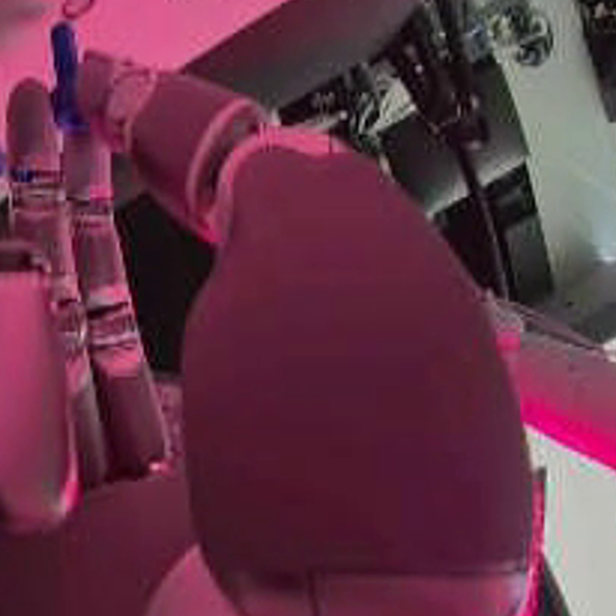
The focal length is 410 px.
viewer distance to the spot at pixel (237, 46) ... 25.5 centimeters
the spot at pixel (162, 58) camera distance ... 19.1 centimeters
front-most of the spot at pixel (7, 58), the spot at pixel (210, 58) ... the spot at pixel (7, 58)
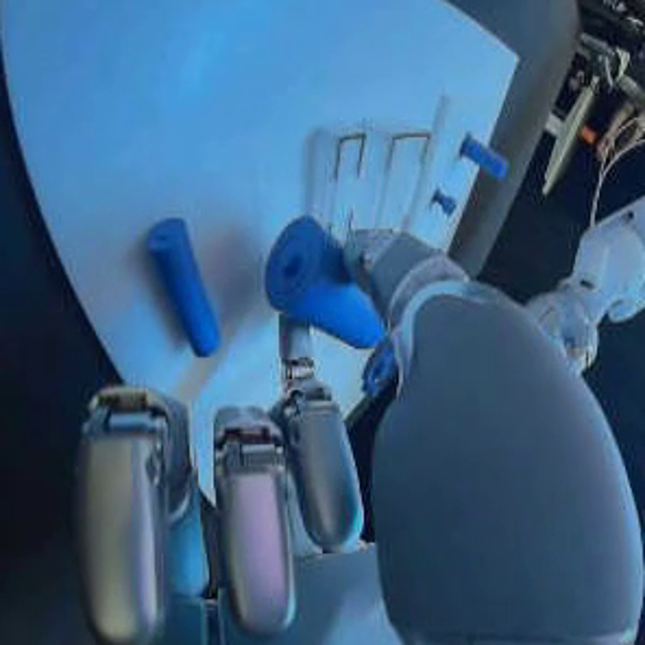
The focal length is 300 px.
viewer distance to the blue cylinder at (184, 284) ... 10.0 centimeters
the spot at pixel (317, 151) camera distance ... 13.9 centimeters
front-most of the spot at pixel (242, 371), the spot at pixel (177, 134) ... the spot at pixel (177, 134)
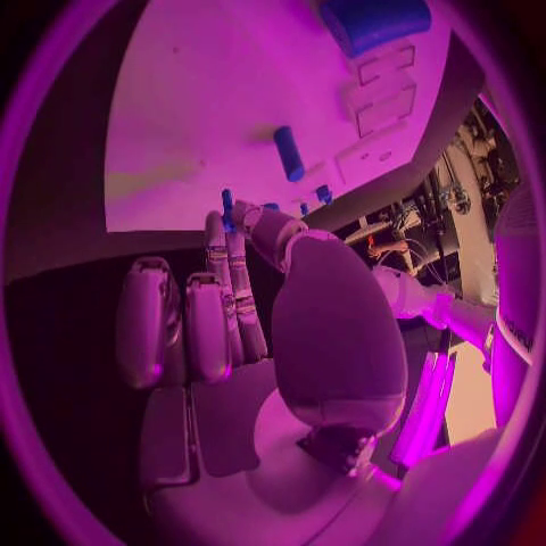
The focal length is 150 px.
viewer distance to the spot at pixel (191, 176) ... 13.2 centimeters
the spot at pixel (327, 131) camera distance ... 13.3 centimeters
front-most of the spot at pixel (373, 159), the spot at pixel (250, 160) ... the spot at pixel (250, 160)
